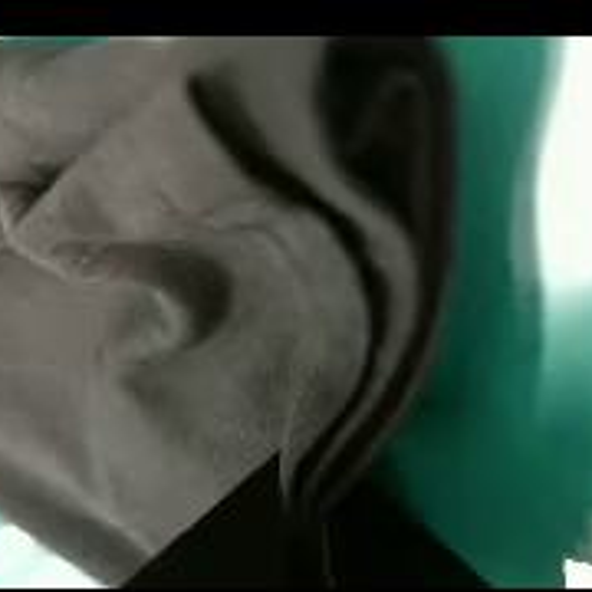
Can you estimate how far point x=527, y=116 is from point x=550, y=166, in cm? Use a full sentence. As the crow flies, point x=550, y=166 to point x=527, y=116 is 0.8 centimeters.
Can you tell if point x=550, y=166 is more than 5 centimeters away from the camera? Yep
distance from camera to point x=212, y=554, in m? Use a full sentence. Point x=212, y=554 sits 0.108 meters from the camera.
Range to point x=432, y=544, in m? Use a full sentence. In this image, the depth of point x=432, y=544 is roughly 0.117 meters.
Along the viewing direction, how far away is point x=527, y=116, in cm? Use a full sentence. Point x=527, y=116 has a depth from the camera of 11.0 centimeters.
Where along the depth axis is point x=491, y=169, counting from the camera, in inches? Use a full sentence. Point x=491, y=169 sits 4.5 inches from the camera.
